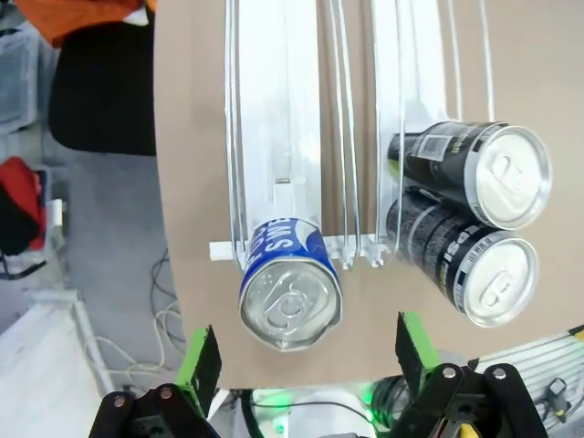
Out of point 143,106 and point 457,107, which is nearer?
point 457,107

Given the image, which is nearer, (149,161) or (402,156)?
(402,156)

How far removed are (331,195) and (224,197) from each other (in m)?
0.094

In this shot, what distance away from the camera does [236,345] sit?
1.065ft

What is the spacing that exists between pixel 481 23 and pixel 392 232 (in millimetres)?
235

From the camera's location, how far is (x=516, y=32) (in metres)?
0.248

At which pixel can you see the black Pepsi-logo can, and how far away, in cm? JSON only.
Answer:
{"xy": [474, 269], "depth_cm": 15.4}

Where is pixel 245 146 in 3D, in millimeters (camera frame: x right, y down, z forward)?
(-44, -74, 266)

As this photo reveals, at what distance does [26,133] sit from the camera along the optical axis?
1.029 metres

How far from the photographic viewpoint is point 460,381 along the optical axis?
0.294 feet

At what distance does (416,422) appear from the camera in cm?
7.7

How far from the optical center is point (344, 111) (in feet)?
0.868

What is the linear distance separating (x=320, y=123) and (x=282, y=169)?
0.166 feet

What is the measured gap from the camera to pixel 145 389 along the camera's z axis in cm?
140.5

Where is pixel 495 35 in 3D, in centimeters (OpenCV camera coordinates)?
(20.0, -20.4, 24.9)

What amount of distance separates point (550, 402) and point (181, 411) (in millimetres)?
917

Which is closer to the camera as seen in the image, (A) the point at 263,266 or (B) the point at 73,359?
(A) the point at 263,266

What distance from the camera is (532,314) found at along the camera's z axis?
1.134 feet

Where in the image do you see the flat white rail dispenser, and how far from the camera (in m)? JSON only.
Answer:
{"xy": [274, 119], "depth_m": 0.261}

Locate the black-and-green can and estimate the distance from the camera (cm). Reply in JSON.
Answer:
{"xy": [480, 173], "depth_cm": 14.2}
